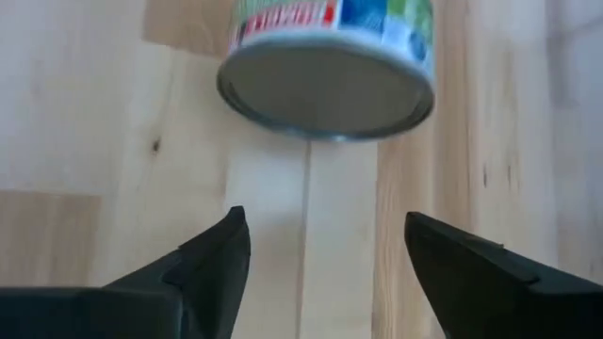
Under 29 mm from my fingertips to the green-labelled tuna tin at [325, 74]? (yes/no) no
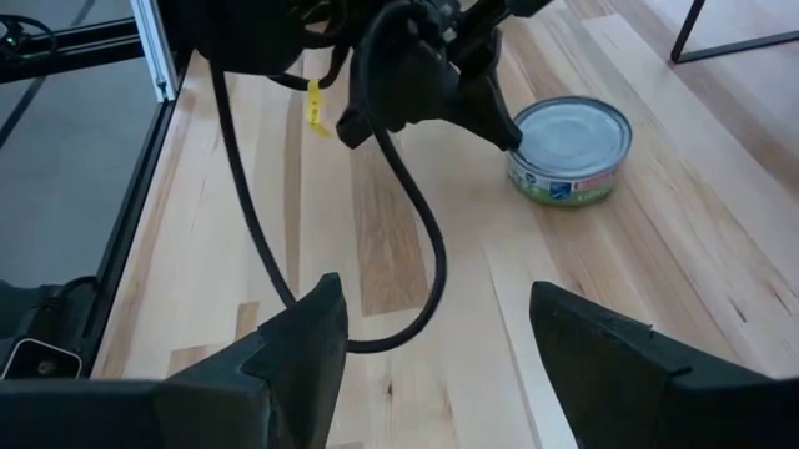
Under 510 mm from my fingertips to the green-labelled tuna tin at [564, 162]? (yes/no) yes
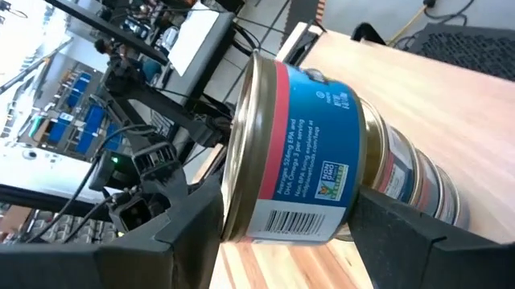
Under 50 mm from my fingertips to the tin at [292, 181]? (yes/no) yes
